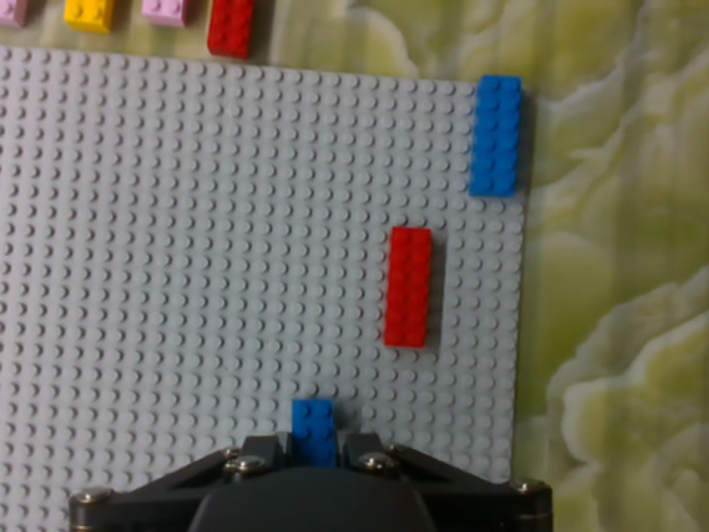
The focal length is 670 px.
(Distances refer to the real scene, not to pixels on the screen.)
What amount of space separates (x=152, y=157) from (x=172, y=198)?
0.73 inches

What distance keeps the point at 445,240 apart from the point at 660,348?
0.099 metres

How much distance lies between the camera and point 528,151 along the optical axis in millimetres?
282

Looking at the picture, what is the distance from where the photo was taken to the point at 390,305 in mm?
264

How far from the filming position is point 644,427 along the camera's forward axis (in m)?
0.280

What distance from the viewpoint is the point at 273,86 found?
27.5 centimetres

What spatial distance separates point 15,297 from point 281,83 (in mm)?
138

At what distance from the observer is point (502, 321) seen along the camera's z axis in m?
0.276

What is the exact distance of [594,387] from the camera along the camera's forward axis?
0.917 feet

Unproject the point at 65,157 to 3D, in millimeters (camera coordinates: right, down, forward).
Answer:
(-118, -44, 268)

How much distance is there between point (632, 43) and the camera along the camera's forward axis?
0.288 m

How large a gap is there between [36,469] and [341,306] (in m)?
0.137

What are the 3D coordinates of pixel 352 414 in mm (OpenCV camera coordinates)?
(-1, 60, 270)

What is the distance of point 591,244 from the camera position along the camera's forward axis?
0.282 meters

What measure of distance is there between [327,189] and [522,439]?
129mm

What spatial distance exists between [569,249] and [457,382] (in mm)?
72

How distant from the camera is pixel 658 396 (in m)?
0.281

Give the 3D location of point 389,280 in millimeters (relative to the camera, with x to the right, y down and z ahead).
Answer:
(14, 6, 265)
